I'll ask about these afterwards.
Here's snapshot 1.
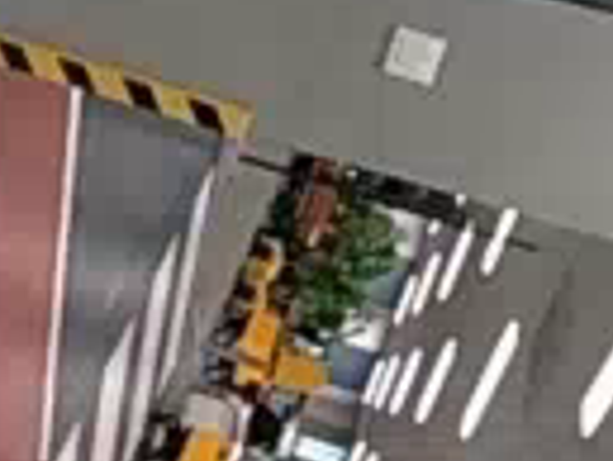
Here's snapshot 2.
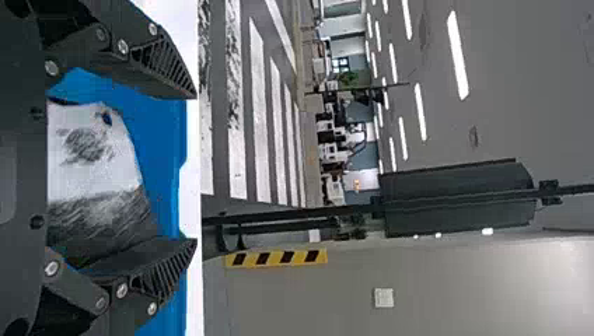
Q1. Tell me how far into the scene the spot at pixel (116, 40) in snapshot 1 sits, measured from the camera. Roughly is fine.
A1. 2.7m

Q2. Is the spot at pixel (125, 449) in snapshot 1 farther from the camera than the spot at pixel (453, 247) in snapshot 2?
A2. yes

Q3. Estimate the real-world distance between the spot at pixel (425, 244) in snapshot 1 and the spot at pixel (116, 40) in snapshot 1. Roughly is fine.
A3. 9.0m

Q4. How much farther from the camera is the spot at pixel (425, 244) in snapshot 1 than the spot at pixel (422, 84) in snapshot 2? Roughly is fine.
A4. 5.3m

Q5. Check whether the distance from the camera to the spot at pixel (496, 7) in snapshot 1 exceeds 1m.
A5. yes

